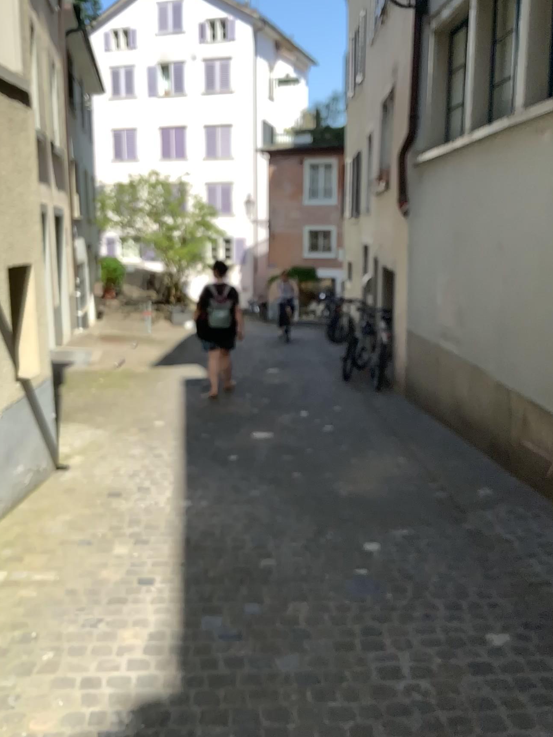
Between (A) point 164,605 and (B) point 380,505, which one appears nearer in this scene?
(A) point 164,605

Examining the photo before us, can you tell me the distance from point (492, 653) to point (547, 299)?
7.76 feet

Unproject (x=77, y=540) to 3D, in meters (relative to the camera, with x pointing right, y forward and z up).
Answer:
(-1.08, 3.79, -0.93)

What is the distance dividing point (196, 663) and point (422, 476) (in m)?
2.71

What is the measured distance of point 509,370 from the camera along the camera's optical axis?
4.87m

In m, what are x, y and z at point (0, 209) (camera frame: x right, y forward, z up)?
(-1.69, 4.25, 0.97)

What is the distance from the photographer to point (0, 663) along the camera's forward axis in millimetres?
2604

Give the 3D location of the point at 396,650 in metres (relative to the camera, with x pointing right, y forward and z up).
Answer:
(0.47, 2.72, -1.10)

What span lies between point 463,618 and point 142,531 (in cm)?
183

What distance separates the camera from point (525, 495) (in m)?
4.37

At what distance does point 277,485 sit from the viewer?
4785 millimetres

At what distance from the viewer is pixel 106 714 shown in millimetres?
2322

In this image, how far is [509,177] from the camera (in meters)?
4.66

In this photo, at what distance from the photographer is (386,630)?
286 cm

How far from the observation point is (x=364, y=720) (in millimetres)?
2303

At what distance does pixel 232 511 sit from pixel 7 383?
61.2 inches

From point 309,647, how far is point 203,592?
2.13 feet

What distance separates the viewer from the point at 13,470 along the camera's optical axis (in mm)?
4261

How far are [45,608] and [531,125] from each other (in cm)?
391
